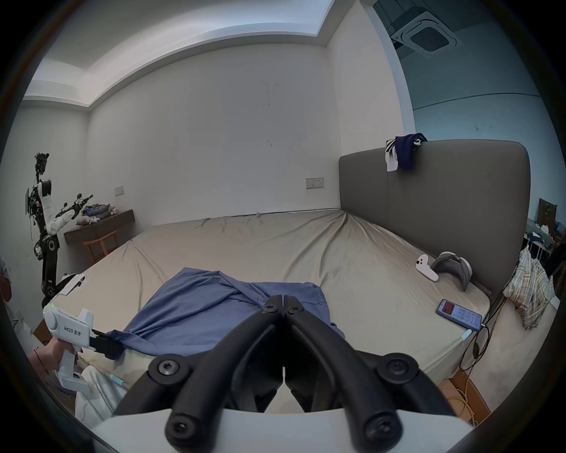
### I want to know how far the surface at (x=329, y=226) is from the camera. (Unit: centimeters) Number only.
105.9

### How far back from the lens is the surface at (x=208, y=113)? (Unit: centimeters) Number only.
122.4

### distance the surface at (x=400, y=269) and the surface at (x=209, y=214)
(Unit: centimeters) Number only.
155.2

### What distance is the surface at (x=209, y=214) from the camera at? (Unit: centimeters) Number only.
151.4

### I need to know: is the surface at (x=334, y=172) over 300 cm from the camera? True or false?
False

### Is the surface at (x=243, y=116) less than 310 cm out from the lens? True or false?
True

